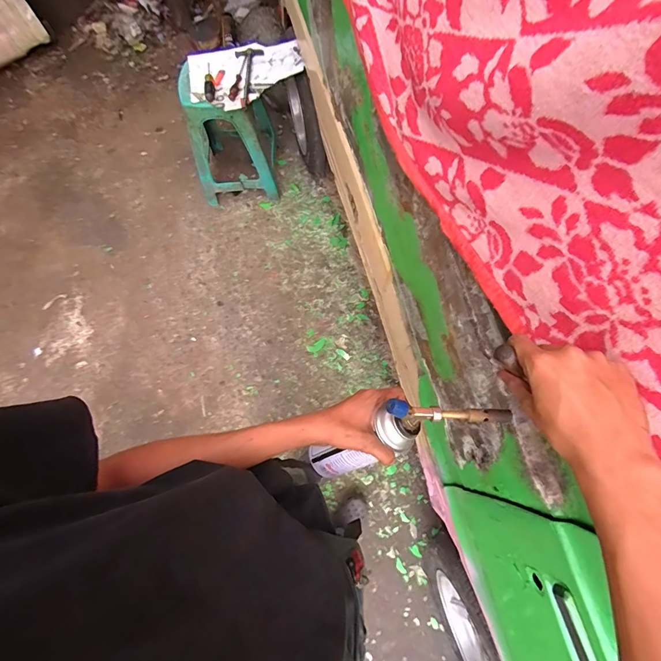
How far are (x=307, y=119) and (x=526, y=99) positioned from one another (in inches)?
49.87

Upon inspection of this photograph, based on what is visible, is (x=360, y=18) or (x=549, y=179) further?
(x=360, y=18)

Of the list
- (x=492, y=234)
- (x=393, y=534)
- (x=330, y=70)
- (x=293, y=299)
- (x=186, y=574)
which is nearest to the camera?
(x=186, y=574)

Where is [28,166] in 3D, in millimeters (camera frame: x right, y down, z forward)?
(-1416, -769, 1706)

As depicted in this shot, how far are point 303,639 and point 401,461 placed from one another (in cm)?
107.1

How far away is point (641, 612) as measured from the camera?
0.216m

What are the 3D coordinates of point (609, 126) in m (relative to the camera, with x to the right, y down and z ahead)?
(0.205, -0.150, 0.267)

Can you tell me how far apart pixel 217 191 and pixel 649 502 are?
1.623 m

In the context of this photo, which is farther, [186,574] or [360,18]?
[360,18]

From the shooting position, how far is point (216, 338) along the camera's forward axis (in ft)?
4.785

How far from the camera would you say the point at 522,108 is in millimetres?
322

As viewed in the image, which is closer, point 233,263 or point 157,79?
point 233,263

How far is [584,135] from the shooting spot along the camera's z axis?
29.2 centimetres

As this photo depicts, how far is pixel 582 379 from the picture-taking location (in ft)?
0.930

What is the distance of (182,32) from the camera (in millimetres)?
1918

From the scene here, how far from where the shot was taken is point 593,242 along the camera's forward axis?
1.061ft

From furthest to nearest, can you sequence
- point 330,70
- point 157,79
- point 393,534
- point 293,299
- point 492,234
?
point 157,79, point 293,299, point 393,534, point 330,70, point 492,234

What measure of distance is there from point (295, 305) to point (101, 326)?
78.5cm

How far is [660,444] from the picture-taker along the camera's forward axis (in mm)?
296

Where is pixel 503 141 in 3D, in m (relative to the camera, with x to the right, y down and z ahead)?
(0.178, -0.195, 0.375)

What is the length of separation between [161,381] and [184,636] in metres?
1.300

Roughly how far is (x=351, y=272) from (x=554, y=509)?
118.4cm

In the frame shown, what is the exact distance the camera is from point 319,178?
1.599 m
